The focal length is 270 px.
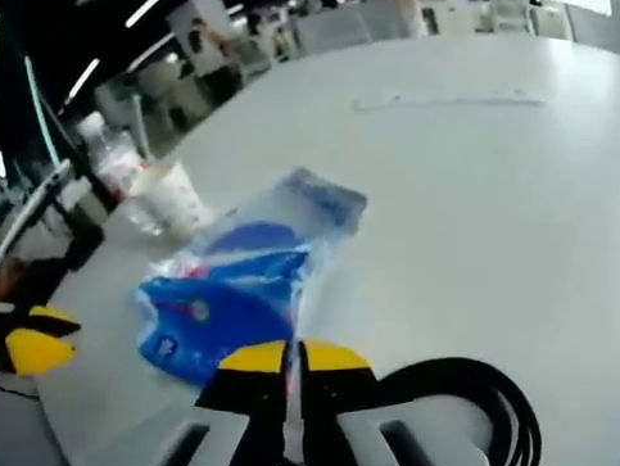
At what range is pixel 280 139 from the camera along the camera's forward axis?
0.380 m

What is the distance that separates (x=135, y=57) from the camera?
269.5cm

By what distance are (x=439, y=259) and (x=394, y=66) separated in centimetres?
49.2

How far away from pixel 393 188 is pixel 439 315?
0.124 m

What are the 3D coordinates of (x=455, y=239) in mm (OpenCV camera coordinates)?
(103, 6, 174)

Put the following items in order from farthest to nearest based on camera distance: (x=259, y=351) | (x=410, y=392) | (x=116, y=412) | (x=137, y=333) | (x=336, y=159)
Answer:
(x=336, y=159) > (x=137, y=333) > (x=116, y=412) > (x=410, y=392) > (x=259, y=351)

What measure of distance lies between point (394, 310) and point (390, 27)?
3.301 ft

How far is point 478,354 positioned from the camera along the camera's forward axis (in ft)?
0.387

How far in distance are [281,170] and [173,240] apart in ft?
0.494

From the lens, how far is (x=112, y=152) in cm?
23.6

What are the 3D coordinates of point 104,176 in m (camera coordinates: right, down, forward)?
(-0.230, -0.062, 0.239)

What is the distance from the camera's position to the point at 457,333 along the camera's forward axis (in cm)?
13.2

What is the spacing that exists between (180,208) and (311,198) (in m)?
0.129

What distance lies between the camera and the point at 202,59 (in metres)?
2.571

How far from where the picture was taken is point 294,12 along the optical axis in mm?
2442

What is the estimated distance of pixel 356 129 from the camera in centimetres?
32.7

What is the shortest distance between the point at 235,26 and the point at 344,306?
372.3 cm

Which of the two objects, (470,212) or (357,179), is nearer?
(470,212)

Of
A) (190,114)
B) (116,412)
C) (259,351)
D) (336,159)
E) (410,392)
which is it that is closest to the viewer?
(259,351)

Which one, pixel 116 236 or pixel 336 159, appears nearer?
pixel 336 159

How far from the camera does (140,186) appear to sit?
0.842 ft

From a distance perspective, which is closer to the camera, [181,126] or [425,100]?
[425,100]

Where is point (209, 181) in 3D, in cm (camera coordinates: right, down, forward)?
(-14.2, -7.3, 36.4)
